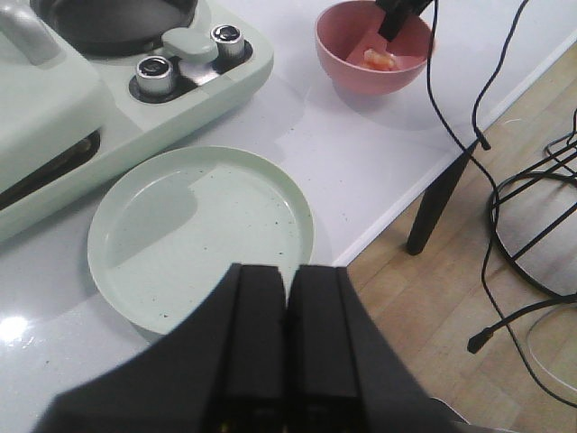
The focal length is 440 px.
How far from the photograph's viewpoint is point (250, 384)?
0.07 meters

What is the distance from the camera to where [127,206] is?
1.291 ft

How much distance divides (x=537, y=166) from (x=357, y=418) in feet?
5.48

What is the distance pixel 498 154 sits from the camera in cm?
158.1

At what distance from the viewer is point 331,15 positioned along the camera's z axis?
50.9cm

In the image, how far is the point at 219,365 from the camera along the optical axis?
0.07m

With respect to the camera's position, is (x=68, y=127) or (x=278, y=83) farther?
(x=278, y=83)

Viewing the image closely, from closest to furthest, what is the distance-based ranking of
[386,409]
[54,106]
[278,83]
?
[386,409]
[54,106]
[278,83]

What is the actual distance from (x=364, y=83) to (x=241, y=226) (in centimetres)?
20.7

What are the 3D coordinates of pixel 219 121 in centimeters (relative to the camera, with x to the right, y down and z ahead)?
(-7.5, -8.1, 47.6)

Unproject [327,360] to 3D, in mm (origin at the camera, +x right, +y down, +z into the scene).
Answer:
(7, 28, 77)

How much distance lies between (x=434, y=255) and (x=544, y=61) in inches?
32.33

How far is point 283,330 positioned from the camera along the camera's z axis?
0.289 ft

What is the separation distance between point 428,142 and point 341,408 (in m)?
0.45

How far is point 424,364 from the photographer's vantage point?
113.0 cm

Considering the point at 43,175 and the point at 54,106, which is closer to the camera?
the point at 54,106

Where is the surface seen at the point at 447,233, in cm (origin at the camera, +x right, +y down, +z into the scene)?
(48.9, 11.3, 137.0)

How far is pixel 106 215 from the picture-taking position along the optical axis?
1.236ft

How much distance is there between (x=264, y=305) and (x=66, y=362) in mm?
290

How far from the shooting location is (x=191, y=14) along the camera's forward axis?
470mm

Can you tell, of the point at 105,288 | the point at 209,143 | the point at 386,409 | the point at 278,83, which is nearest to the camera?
the point at 386,409

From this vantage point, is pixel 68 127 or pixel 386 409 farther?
pixel 68 127

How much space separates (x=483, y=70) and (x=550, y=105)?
1.44 metres
